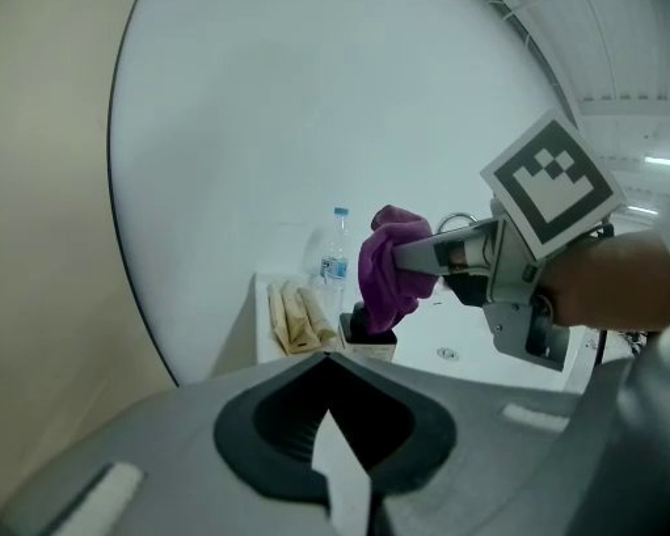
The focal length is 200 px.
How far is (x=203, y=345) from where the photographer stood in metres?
0.459

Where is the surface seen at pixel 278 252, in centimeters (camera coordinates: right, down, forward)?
(-13.9, -3.8, 47.4)

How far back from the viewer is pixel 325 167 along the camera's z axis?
0.455m

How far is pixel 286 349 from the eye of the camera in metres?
0.267

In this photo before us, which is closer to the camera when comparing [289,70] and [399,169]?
[289,70]

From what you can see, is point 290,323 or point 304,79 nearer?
point 290,323

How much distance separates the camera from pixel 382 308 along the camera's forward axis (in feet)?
0.718

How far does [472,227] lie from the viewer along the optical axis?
123 millimetres

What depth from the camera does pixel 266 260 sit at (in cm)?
46.8

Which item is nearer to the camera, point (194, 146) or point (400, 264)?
point (400, 264)

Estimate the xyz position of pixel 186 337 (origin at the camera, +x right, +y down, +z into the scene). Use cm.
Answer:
(-38.8, 19.1, 43.6)

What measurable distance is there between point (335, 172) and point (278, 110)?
0.674ft

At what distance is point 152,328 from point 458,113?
1.204 m

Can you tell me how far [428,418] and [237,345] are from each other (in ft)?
1.837

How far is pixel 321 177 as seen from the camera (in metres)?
0.459

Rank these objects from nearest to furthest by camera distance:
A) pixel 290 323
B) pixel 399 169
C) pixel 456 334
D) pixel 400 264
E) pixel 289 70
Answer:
pixel 400 264 → pixel 290 323 → pixel 289 70 → pixel 399 169 → pixel 456 334

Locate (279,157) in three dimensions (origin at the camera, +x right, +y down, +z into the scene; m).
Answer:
(-0.128, -0.257, 0.410)

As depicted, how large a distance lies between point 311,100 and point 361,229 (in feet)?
1.200

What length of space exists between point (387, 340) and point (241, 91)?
0.578 meters

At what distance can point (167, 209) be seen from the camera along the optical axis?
0.347m

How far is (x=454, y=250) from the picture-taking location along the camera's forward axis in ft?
0.468

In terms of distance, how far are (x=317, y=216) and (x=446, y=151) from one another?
0.519 metres

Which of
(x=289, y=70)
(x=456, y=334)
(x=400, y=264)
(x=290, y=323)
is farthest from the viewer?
(x=456, y=334)
